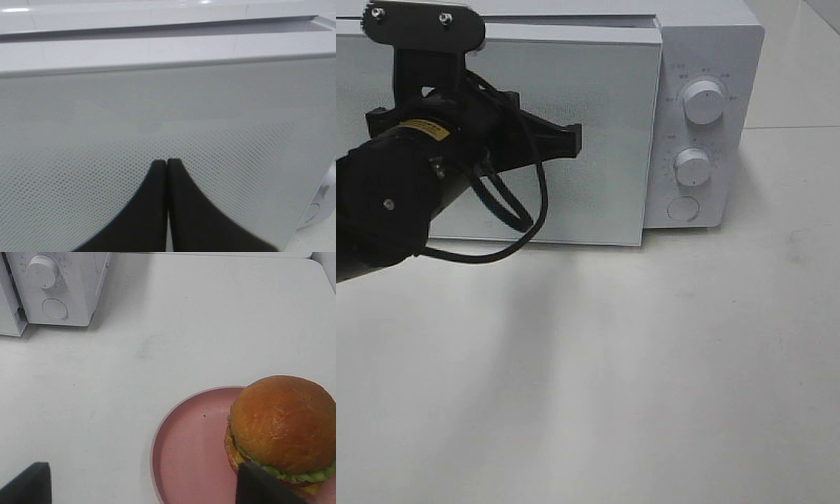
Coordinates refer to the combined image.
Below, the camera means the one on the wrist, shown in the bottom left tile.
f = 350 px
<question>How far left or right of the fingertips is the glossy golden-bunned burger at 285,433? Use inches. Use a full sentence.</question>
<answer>Measured left/right from the fingertips, the glossy golden-bunned burger at 285,433 sits 4.5in to the right.</answer>
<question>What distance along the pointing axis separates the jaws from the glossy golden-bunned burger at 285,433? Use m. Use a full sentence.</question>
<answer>Measured along the approach axis, the fingertips are short of the glossy golden-bunned burger at 285,433 by 0.145m.</answer>
